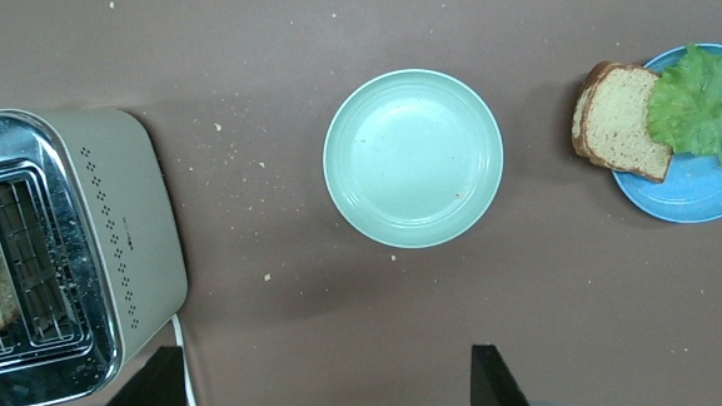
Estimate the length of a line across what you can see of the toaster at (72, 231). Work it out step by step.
True size ≈ 24.7 cm
Endpoints: (72, 110), (72, 400)
Apparent size = 400 - 110 = 290 px
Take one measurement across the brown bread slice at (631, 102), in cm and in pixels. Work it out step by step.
True size ≈ 10.8 cm
Endpoints: (613, 169), (641, 66)
Apparent size = √((641 - 613)² + (169 - 66)²) = 107 px
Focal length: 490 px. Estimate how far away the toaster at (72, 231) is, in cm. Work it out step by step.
Depth = focal length × true size / apparent size = 490 × 24.7 / 290 = 41.7 cm
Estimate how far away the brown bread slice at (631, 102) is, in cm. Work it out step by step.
Depth = focal length × true size / apparent size = 490 × 10.8 / 107 = 49.5 cm
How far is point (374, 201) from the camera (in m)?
0.557
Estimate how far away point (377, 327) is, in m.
0.581
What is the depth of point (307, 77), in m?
0.545
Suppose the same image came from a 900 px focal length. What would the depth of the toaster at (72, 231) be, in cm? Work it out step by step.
Depth = focal length × true size / apparent size = 900 × 24.7 / 290 = 76.7 cm
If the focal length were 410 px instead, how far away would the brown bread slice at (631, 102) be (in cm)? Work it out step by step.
Depth = focal length × true size / apparent size = 410 × 10.8 / 107 = 41.4 cm
